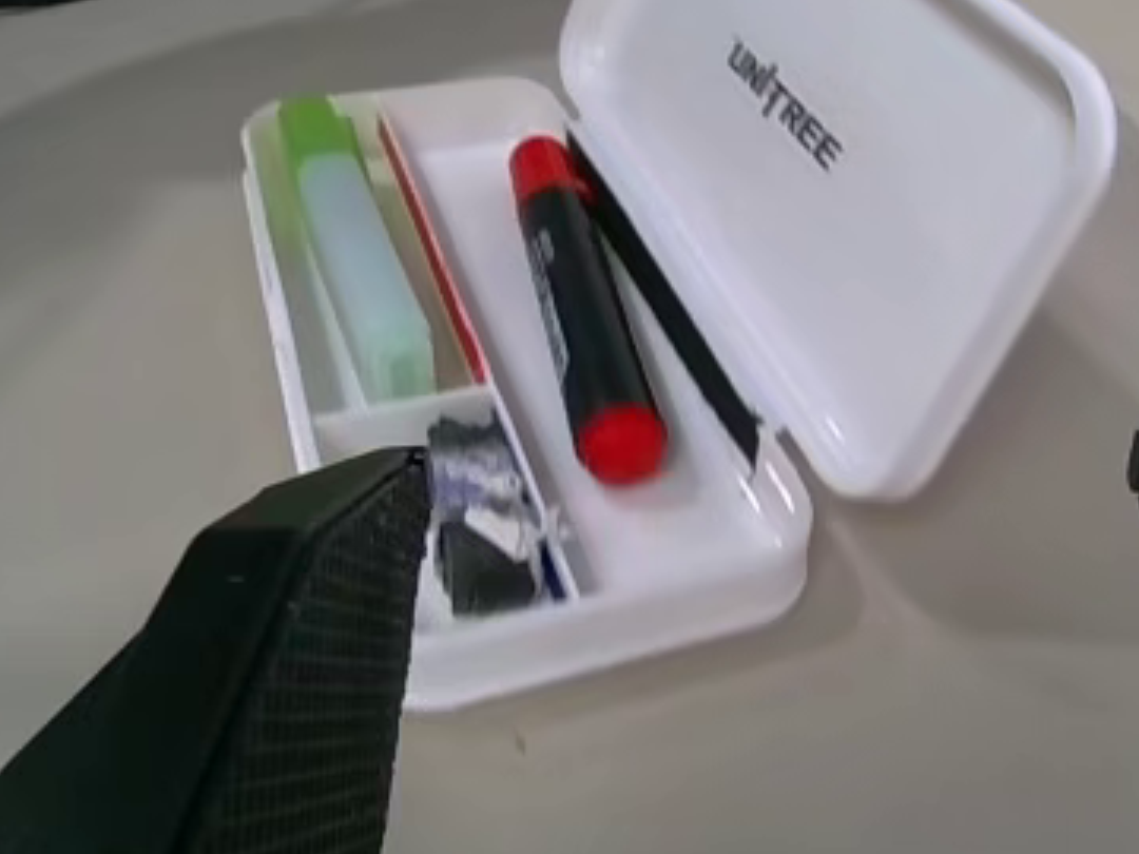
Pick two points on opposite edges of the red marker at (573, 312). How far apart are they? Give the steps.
Actual size ≈ 1.6 cm
Edge pixels: (545, 322), (617, 298)
Size in pixels = √((617 - 545)² + (322 - 298)²) = 76 px
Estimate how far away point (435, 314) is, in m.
0.28
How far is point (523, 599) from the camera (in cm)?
21.3
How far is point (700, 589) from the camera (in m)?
0.21
